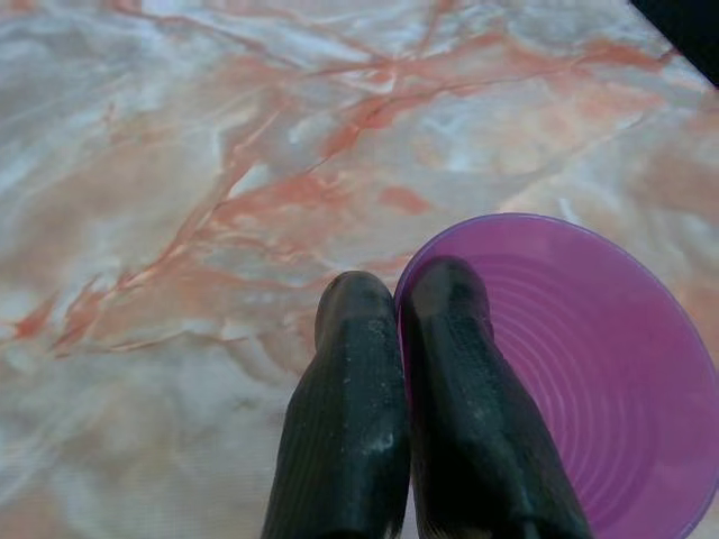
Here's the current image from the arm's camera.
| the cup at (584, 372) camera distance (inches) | 4.9 |
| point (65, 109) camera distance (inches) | 10.5 |
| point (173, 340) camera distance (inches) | 7.3 |
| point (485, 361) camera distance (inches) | 2.5 |
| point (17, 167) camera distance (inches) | 9.3 |
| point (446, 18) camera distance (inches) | 14.7 |
